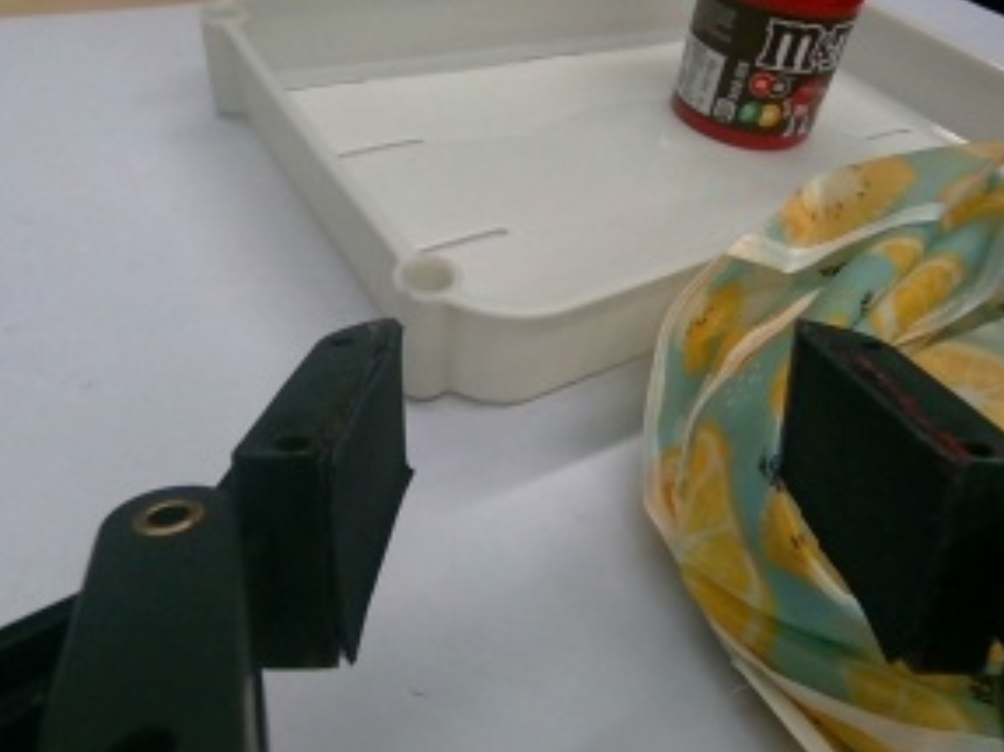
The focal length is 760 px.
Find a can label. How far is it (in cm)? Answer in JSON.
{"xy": [760, 57], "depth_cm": 30.3}
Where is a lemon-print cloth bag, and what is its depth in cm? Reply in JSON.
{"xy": [988, 239], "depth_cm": 18.0}
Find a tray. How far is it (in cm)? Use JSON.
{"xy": [453, 99], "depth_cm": 32.7}
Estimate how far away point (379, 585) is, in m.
0.163
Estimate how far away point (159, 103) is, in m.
0.293
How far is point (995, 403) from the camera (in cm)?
23.2
